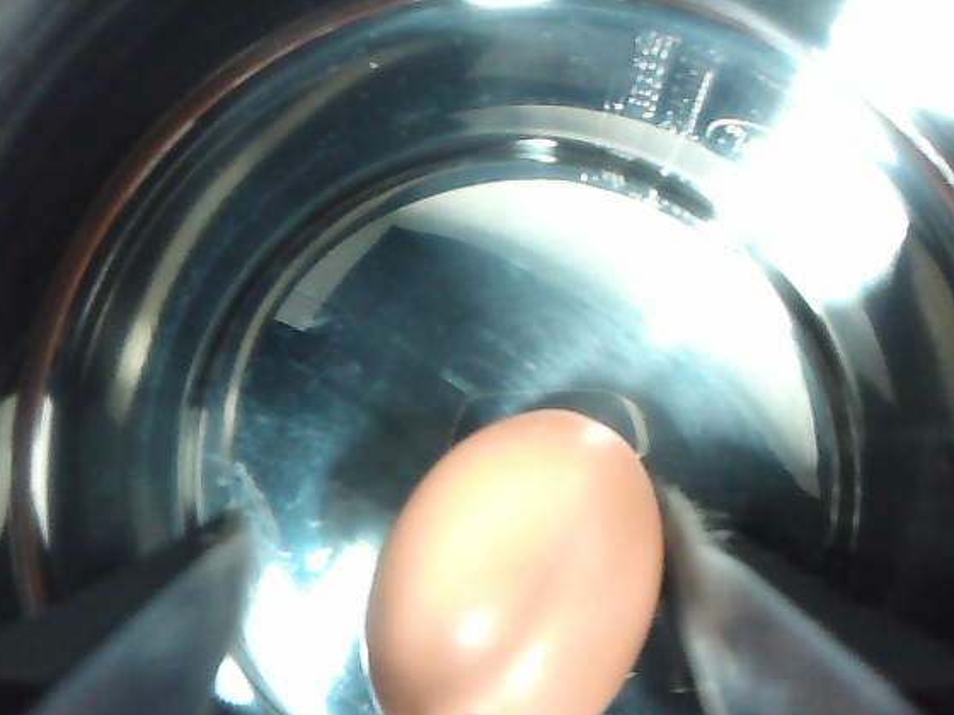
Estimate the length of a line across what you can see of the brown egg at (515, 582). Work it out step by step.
Real size ≈ 4.0 cm
Opposite edges: (375, 579), (657, 587)
Size in pixels = √((657 − 375)² + (587 − 579)²) = 282 px
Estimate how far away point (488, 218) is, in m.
0.148
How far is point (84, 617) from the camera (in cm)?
9.0
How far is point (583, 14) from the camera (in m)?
0.116
